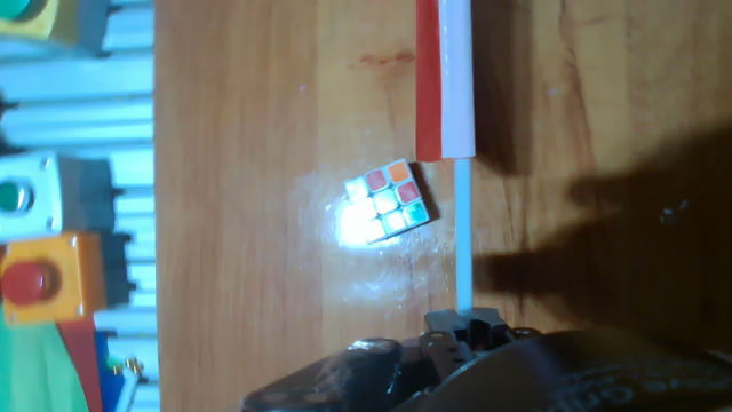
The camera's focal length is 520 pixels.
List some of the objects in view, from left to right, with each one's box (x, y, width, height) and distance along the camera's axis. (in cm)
- orange box with red button: [0, 232, 106, 93]; 47.0 cm
- white box with green button: [0, 151, 114, 93]; 47.3 cm
- small rubik's cube: [345, 159, 85, 84]; 42.5 cm

